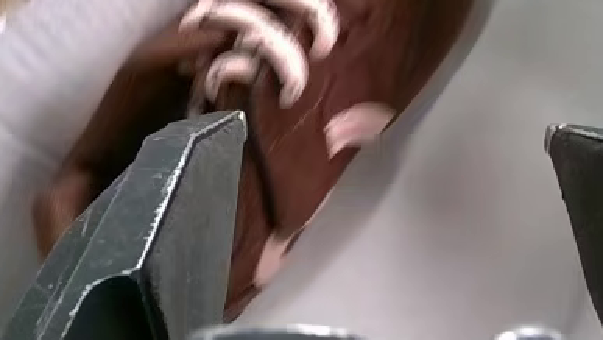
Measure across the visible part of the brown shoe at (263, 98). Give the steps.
True size: about 6.3 cm
Endpoints: (170, 25), (347, 165)
Apparent size = sqrt((347 - 170)^2 + (165 - 25)^2) = 226 px
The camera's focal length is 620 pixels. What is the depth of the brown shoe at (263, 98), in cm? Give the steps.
Depth = focal length * true size / apparent size = 620 * 6.3 / 226 = 17.3 cm
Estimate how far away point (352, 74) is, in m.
0.173
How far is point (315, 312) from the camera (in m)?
0.176
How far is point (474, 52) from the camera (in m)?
0.209
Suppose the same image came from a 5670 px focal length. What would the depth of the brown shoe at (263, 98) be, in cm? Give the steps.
Depth = focal length * true size / apparent size = 5670 * 6.3 / 226 = 158.1 cm
